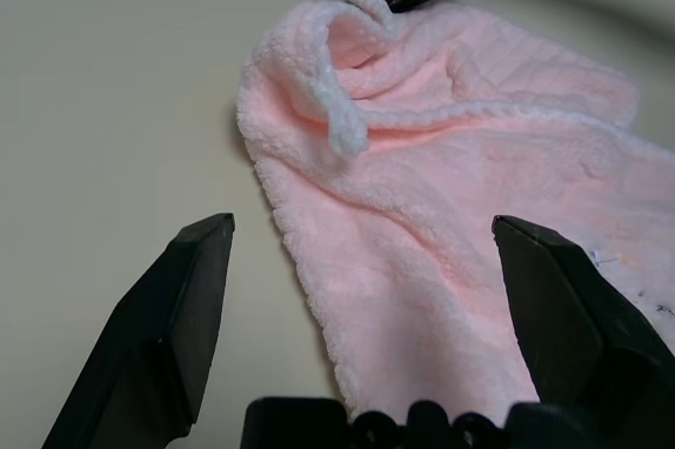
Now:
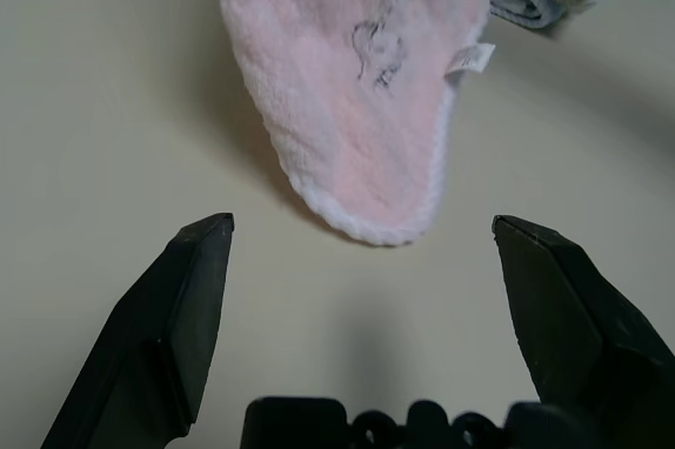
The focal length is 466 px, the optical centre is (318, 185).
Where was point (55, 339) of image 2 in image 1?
[29, 328]
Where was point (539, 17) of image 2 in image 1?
out of view
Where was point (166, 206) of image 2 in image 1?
[119, 190]
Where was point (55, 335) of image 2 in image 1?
[28, 325]
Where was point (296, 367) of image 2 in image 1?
[261, 314]
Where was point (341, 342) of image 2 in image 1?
[301, 285]
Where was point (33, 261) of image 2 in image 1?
out of view
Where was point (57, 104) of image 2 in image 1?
out of view
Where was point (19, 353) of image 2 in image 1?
out of view
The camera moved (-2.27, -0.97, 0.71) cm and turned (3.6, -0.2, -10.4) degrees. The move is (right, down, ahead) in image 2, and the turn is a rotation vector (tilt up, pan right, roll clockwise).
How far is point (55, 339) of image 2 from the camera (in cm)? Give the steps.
Same point in image 1: (29, 328)
Lens distortion: small
With the camera's turn undone = (29, 328) rotated by (-3.6, 0.2, 10.4) degrees = (2, 304)
Parallax in x = 2 - 55 = -53 px
Pixels from centre = 2 - 318 = -316 px
Depth = (focal length · move right - pixels from centre · move ahead) / parallax = (466 · (-2.27) - (-316) · 0.71) / (-53) = (-1057.82 - (-224.36)) / (-53) = -833.46 / (-53) = 15.7 cm
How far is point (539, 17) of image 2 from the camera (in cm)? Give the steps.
Same point in image 1: out of view, so can't triangulate
Estimated depth ≈ 42.7 cm
